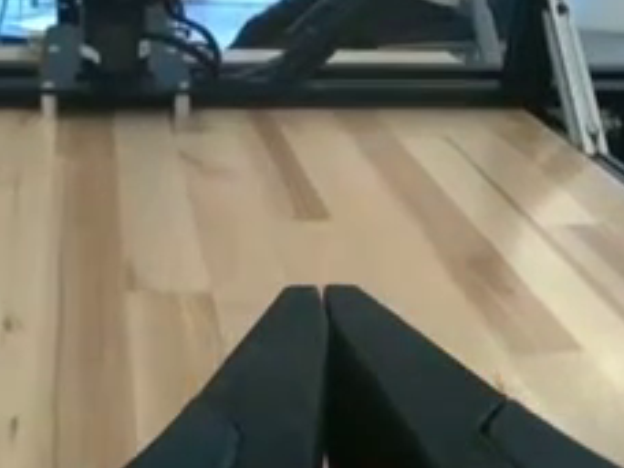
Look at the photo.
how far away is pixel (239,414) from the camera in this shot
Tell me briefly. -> The distance from the camera to pixel (239,414) is 2.8 inches.
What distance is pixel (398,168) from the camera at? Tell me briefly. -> The camera is separated from pixel (398,168) by 25.7 inches.
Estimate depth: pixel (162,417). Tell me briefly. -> The camera sees pixel (162,417) at a depth of 15.0 inches.
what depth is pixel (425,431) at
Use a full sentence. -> The distance between the camera and pixel (425,431) comes out to 2.8 inches.
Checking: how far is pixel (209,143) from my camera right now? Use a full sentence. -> The distance between the camera and pixel (209,143) comes out to 26.4 inches.
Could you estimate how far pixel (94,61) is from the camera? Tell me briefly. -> The range from the camera to pixel (94,61) is 28.1 inches.
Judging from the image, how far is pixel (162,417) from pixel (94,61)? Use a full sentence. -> The segment joining pixel (162,417) and pixel (94,61) has a length of 16.4 inches.
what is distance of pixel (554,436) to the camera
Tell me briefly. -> From the lens, pixel (554,436) is about 2.8 inches away.
